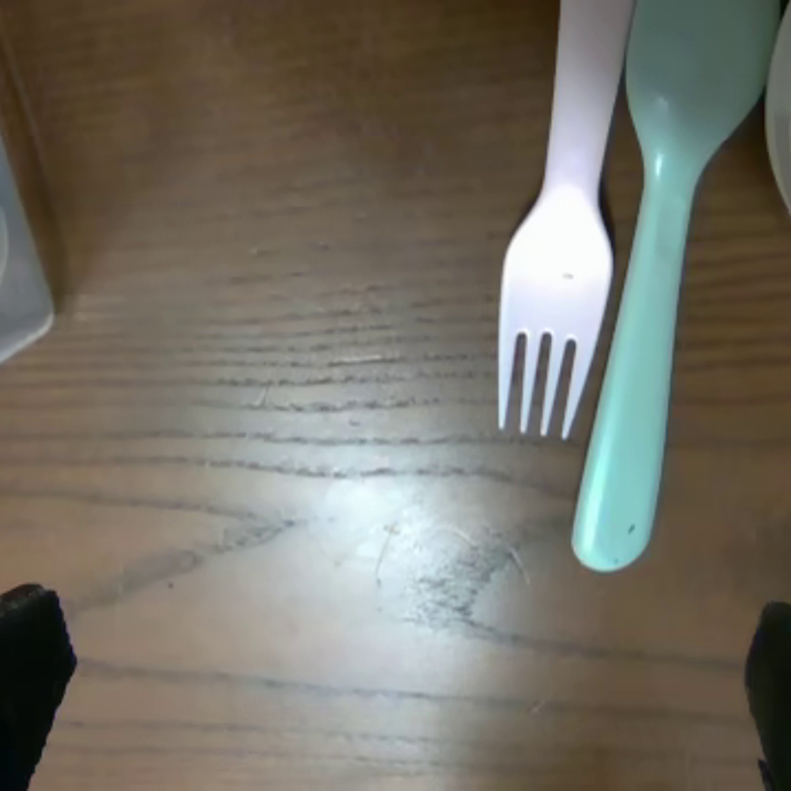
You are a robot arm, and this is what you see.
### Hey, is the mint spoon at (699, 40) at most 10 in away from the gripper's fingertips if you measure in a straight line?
Yes

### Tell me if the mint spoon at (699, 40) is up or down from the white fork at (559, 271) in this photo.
Up

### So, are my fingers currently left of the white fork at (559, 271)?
Yes

